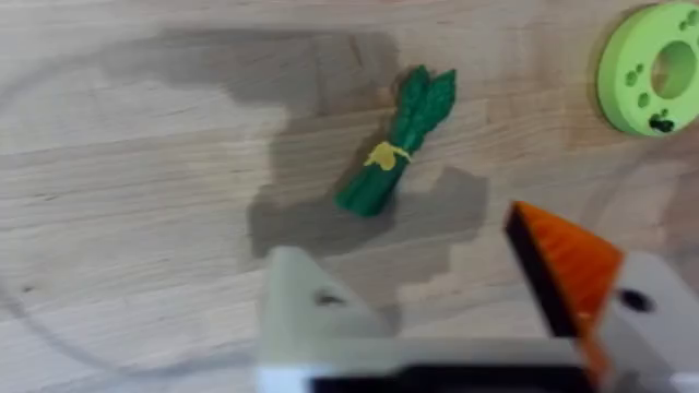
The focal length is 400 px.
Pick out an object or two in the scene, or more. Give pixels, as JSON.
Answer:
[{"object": "bare white holder", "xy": [311, 317]}]

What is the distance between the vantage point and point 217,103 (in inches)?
8.96

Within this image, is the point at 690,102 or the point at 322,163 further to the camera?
the point at 690,102

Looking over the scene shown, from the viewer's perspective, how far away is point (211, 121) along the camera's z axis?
229 mm

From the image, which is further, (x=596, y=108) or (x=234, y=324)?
(x=596, y=108)

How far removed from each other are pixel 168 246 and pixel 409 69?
18.2cm

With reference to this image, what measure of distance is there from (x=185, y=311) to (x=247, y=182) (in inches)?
3.58

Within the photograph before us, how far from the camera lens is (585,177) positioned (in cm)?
29.6

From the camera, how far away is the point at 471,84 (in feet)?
0.85

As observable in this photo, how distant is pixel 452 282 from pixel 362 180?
0.366ft

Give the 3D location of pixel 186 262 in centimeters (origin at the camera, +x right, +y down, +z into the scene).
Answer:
(-9.8, 3.8, 24.3)

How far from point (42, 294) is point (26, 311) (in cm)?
1.3

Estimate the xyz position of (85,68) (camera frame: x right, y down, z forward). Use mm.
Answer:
(-138, -70, 210)

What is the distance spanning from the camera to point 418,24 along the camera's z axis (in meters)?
0.24

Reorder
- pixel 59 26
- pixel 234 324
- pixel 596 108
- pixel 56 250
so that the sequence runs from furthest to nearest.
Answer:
1. pixel 596 108
2. pixel 234 324
3. pixel 56 250
4. pixel 59 26

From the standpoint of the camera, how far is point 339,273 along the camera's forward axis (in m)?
0.27

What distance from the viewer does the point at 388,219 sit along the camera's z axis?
0.27 meters

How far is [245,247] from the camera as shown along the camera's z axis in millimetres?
250
